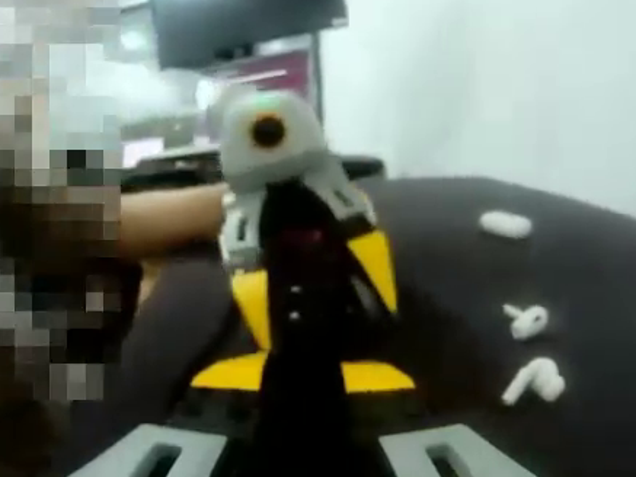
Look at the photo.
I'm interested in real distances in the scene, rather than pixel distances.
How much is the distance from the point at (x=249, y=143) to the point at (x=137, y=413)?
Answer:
17.2cm
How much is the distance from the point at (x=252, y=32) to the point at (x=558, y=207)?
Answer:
81.5cm
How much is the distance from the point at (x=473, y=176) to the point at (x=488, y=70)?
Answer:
30.0cm
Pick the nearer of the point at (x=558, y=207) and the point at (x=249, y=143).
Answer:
the point at (x=249, y=143)
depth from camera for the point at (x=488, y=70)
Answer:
60.0cm
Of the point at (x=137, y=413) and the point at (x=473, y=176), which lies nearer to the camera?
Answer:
the point at (x=137, y=413)
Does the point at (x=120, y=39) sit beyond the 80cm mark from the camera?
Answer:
yes
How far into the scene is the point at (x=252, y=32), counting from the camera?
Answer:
67.4cm
